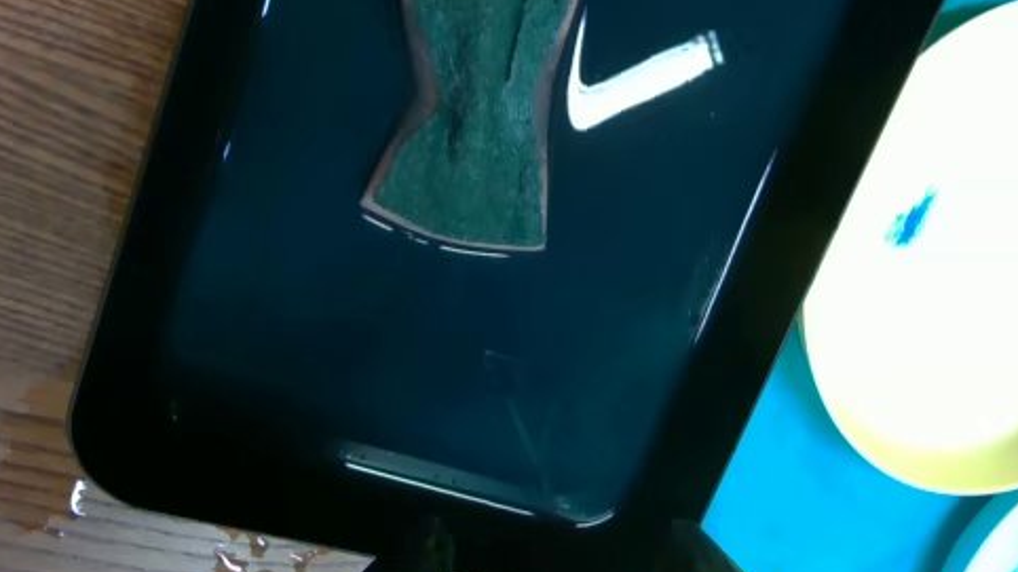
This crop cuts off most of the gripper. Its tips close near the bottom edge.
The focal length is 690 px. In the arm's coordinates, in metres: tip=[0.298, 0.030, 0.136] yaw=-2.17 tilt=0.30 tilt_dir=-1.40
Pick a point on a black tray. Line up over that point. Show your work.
Black tray: pixel (303, 351)
Where the gripper would land: (461, 306)
Gap right in the picture ≈ -0.052 m
Gap up in the picture ≈ -0.013 m
Picture right, in the arm's axes = (cos(yaw), sin(yaw)) = (cos(-2.17), sin(-2.17)) = (-0.564, -0.826)
Picture up, in the arm's axes = (-sin(yaw), cos(yaw)) = (0.826, -0.564)
Move = gap right * picture right + gap up * picture up = -0.052 * (-0.564, -0.826) + (-0.013) * (0.826, -0.564) = (0.019, 0.050) m
New position = tip + move = (0.298, 0.030) + (0.019, 0.050) = (0.317, 0.080) m
Distance to move = sqrt(0.019^2 + 0.050^2) = 0.053 m
Lined up to begin with (within 0.02 m)? 0.053 >= 0.02, so no
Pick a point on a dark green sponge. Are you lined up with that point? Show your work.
Dark green sponge: pixel (474, 83)
Where the gripper would land: (461, 306)
Gap right in the picture ≈ 0.002 m
Gap up in the picture ≈ 0.069 m
Picture right, in the arm's axes = (cos(yaw), sin(yaw)) = (cos(-2.17), sin(-2.17)) = (-0.564, -0.826)
Picture up, in the arm's axes = (-sin(yaw), cos(yaw)) = (0.826, -0.564)
Move = gap right * picture right + gap up * picture up = 0.002 * (-0.564, -0.826) + 0.069 * (0.826, -0.564) = (0.056, -0.041) m
New position = tip + move = (0.298, 0.030) + (0.056, -0.041) = (0.354, -0.011) m
Distance to move = sqrt(0.056^2 + (-0.041)^2) = 0.069 m
Lined up (within 0.02 m)? 0.069 >= 0.02, so no
